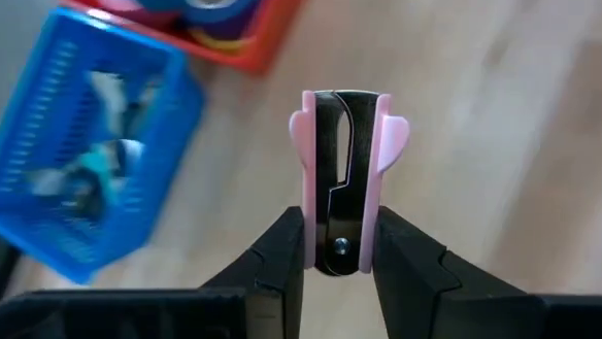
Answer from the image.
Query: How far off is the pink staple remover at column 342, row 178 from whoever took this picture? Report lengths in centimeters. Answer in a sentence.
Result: The range from the camera to the pink staple remover at column 342, row 178 is 9.4 centimeters.
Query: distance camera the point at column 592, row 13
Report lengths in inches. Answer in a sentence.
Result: The distance between the lens and the point at column 592, row 13 is 7.7 inches.
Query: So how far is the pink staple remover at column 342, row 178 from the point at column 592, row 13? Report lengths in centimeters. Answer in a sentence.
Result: The 3D distance between the pink staple remover at column 342, row 178 and the point at column 592, row 13 comes to 21.4 centimeters.
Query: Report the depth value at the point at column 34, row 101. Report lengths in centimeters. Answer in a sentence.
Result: The point at column 34, row 101 has a depth from the camera of 23.6 centimeters.
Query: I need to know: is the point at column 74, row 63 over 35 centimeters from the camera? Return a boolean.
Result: false
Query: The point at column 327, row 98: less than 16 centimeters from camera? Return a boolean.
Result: true
